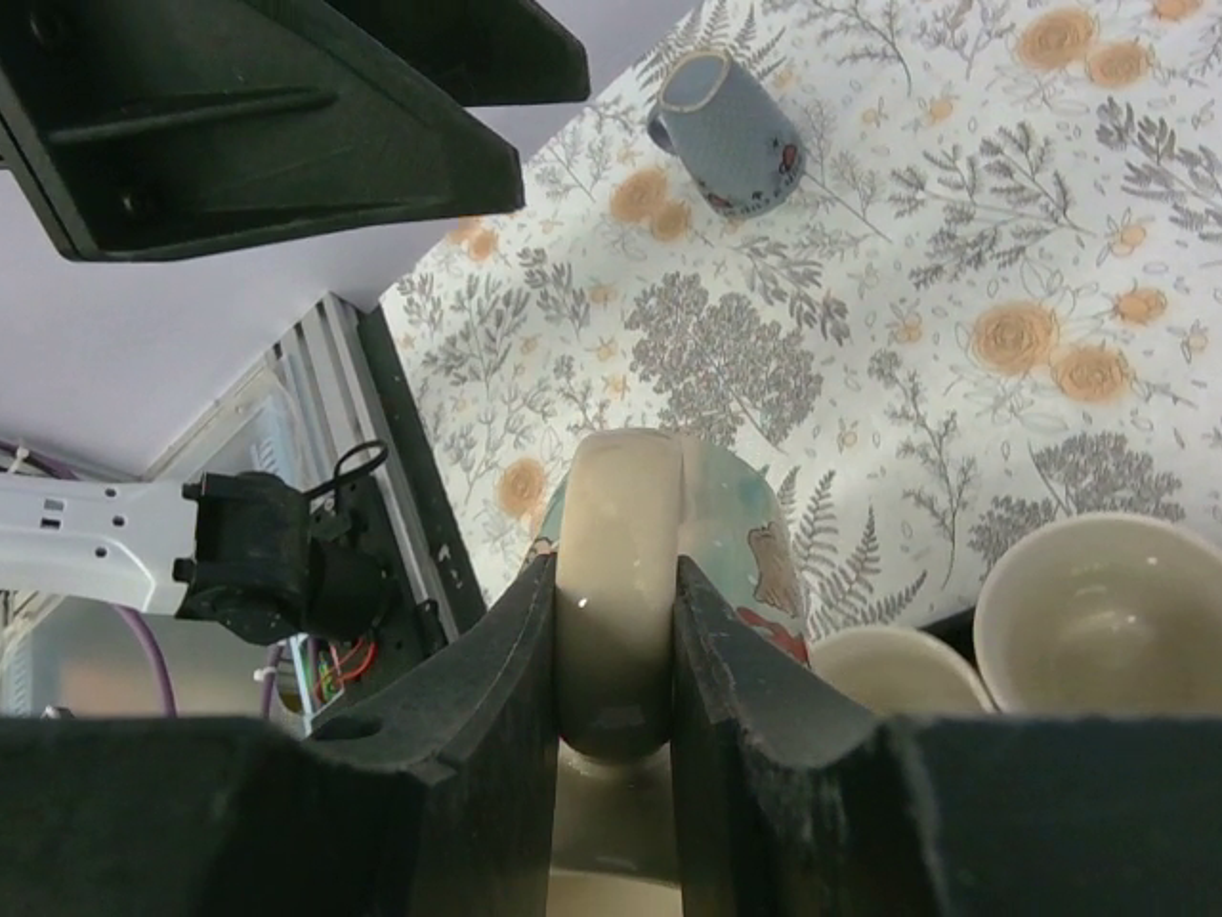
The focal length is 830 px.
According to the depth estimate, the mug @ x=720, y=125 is 46 cm from the camera.
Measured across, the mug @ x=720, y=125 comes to 6 cm.
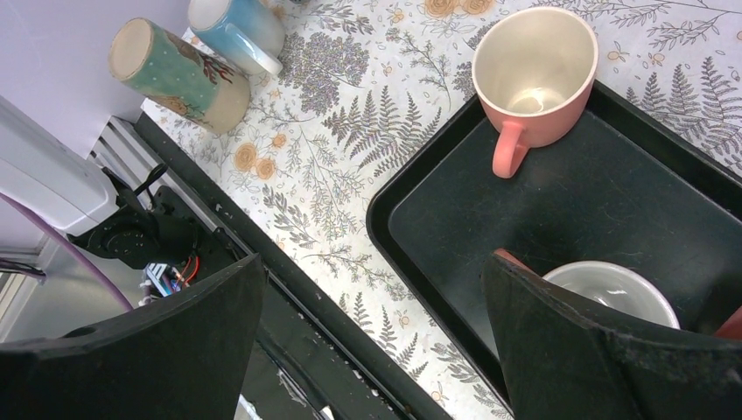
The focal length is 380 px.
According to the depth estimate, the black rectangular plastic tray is 31 cm from the camera.
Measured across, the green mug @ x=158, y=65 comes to 8 cm.
